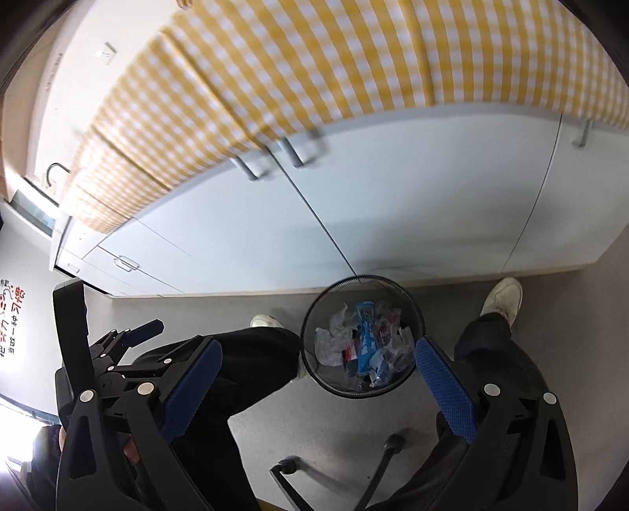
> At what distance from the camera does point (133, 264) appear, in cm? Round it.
75 centimetres
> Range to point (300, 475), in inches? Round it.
22 inches
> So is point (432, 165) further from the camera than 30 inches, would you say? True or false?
false
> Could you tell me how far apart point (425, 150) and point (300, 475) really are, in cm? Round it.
88 centimetres
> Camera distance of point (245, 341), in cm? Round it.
49 centimetres
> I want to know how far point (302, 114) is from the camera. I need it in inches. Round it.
8 inches
